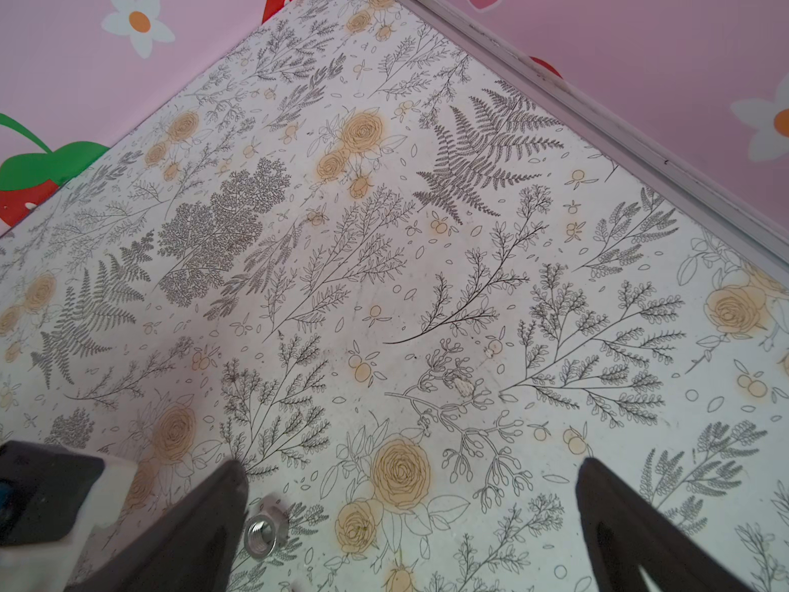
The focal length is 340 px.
the silver nut seen at (262, 532) distance along gripper axis (millimeters) = 69
Image up/down needed from the gripper's centerline for the silver nut seen at (262, 532) = down
the silver nut seen at (262, 532) offset left or right of the fingertips (millimeters; use signs: + is right) = -98
